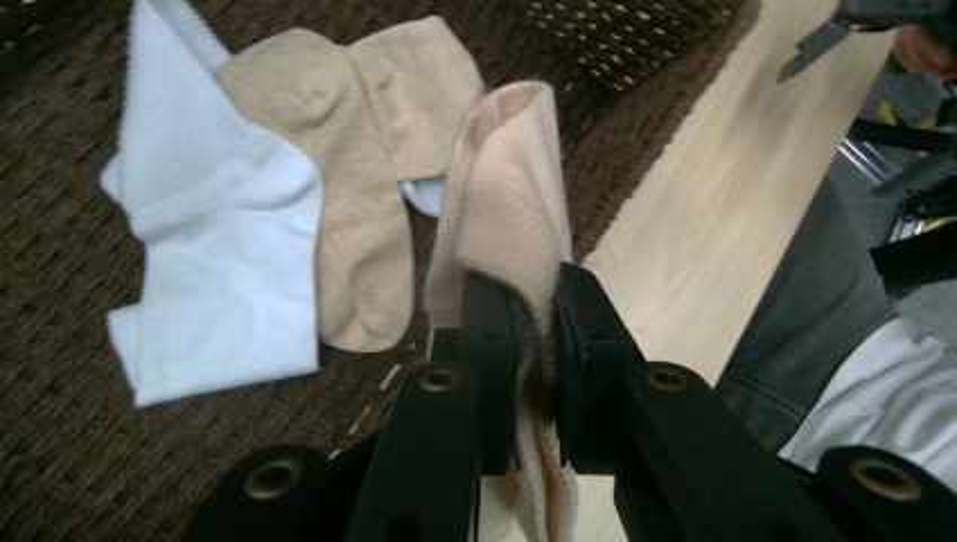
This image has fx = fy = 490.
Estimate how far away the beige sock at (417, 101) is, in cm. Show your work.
Physical size ≈ 6.0 cm
Edge pixels: (375, 118), (480, 76)
Size in the image = √((480 - 375)² + (118 - 76)²) = 113 px
Distance = focal length · physical size / size in the image = 490 · 6.0 / 113 = 26.0 cm
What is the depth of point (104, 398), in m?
0.228
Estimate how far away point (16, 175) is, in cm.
22.6
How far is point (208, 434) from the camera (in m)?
0.238
